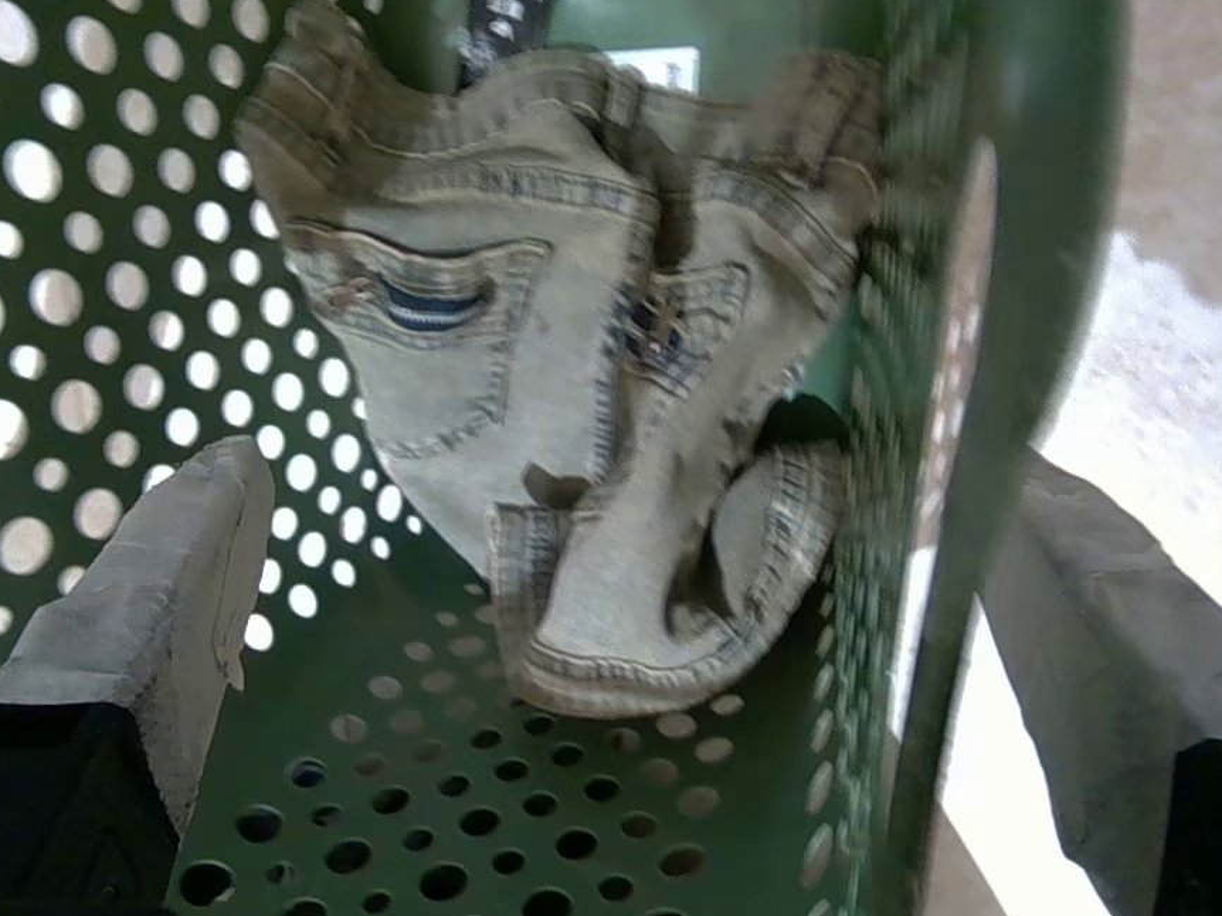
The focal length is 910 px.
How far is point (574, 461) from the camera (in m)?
0.426
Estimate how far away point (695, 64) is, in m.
0.396
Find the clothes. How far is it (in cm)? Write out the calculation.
Location: (590, 409)
Endpoints: (505, 669), (567, 49)
Size in the image = sqrt((567 - 505)^2 + (669 - 49)^2) = 623 px
True size: about 26.6 cm
Depth = focal length * true size / size in the image = 910 * 26.6 / 623 = 38.9 cm
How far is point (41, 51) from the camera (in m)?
0.277
